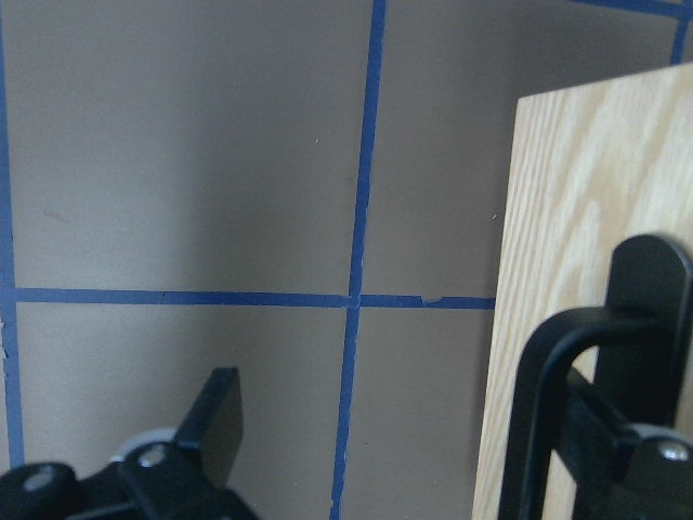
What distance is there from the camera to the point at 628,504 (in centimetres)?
8.0

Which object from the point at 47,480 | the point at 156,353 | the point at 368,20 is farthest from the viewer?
the point at 156,353

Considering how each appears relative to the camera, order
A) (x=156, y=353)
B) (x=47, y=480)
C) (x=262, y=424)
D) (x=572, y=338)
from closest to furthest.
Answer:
(x=47, y=480) < (x=572, y=338) < (x=156, y=353) < (x=262, y=424)

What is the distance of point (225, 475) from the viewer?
12.8 centimetres

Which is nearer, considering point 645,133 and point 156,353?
point 645,133

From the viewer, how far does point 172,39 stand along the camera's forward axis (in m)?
0.324

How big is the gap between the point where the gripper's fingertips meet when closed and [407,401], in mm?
261

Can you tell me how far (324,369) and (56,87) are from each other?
26.4 centimetres

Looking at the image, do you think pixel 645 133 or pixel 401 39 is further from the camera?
pixel 401 39

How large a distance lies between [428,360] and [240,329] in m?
0.148

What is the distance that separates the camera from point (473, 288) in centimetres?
39.5

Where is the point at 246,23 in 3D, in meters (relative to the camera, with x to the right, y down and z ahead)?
(-0.071, -0.153, 0.329)

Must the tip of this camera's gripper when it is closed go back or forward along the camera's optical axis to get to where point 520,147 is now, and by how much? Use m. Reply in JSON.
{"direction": "forward", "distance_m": 0.076}

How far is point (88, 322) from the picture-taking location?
0.352 meters

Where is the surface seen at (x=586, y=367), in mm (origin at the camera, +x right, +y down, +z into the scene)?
(80, 38, 176)

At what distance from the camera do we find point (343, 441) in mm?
405

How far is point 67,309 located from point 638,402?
0.346m

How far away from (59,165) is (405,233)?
0.782 feet

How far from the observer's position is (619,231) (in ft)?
0.551

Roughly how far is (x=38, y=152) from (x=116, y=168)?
0.048 m

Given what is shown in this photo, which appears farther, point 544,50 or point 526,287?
point 544,50

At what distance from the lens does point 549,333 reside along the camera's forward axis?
13.6cm

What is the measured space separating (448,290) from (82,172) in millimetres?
271

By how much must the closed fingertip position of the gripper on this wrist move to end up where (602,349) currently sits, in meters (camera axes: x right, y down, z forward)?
(0.063, -0.011, -0.006)

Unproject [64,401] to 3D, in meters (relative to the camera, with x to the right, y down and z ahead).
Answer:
(-0.208, 0.102, 0.361)

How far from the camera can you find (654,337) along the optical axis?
0.135 m

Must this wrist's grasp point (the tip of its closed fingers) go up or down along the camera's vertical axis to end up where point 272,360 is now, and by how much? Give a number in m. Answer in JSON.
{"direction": "down", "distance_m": 0.038}
